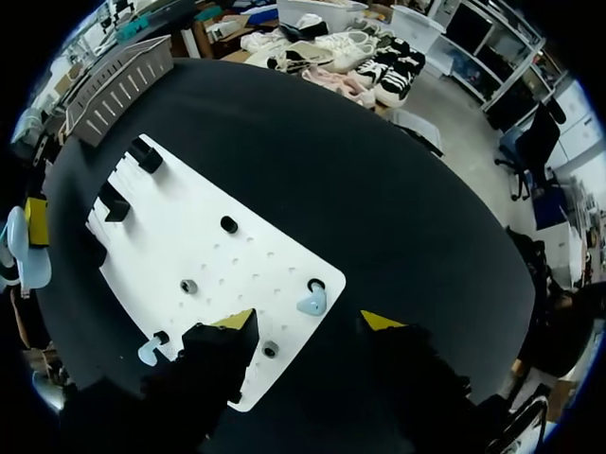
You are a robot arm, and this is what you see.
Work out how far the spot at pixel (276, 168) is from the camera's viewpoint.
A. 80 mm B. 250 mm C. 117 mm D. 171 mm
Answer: D
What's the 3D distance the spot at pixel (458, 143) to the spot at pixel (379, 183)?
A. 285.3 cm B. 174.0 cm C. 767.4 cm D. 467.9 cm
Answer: B
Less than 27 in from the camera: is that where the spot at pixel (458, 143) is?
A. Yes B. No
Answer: B
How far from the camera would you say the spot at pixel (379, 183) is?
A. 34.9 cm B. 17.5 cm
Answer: B
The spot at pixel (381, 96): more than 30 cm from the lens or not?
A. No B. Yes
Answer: B
